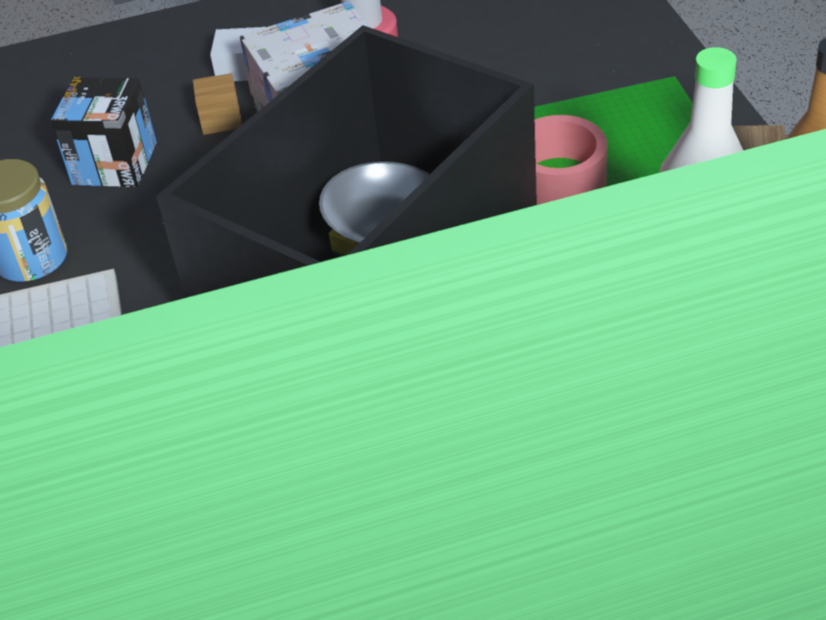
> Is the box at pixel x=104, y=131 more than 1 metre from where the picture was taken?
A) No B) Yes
B)
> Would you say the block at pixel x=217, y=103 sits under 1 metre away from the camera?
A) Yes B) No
B)
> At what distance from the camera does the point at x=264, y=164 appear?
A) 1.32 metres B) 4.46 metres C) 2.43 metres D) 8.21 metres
A)
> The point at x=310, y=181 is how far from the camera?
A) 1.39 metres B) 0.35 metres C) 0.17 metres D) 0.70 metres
A)
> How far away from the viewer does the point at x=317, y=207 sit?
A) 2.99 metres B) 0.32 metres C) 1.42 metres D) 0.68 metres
C)
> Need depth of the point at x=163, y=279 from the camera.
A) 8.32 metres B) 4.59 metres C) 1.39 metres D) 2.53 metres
C)
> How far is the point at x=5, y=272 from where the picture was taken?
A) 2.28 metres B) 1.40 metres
B)
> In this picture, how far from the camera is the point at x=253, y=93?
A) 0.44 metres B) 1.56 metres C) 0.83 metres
B)
